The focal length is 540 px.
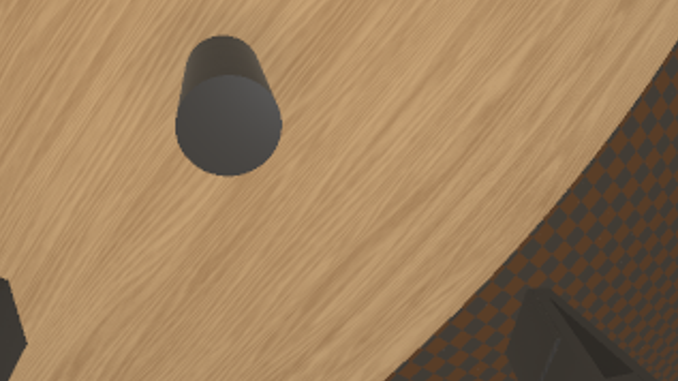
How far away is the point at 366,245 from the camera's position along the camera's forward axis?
30.6 centimetres

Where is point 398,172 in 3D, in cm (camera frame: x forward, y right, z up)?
(29.0, 3.2, 1.0)

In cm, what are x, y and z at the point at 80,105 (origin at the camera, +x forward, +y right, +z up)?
(23.5, -12.4, 3.9)

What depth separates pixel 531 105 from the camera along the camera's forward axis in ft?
0.961

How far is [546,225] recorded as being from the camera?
133.6 cm

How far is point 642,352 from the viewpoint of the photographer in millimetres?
1753

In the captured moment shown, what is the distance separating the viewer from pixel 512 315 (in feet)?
4.763

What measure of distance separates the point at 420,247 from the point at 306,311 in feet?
0.253

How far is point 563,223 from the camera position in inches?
53.12

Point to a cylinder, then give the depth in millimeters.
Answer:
(227, 110), 172 millimeters

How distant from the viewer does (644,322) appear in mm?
1667

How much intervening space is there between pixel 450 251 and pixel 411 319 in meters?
0.053

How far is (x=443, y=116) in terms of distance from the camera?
0.926ft
